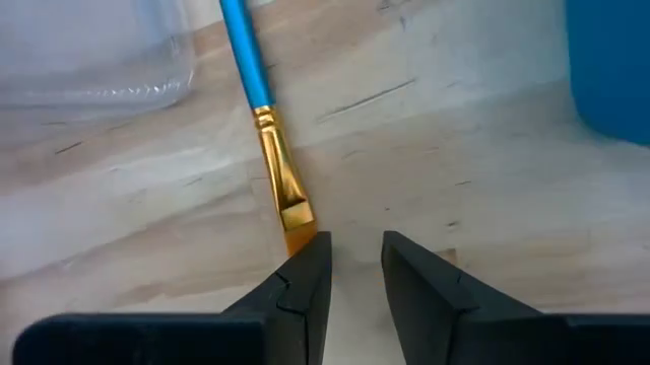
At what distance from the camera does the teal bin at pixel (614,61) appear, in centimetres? 8.4 cm or so.
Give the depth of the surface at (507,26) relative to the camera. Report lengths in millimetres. That's 88 mm.
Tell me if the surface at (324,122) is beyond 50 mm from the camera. yep
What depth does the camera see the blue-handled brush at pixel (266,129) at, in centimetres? It's 10.2 cm away.
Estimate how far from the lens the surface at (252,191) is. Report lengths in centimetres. The surface at (252,191) sits about 11.1 cm away.
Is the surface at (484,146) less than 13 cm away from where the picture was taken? yep
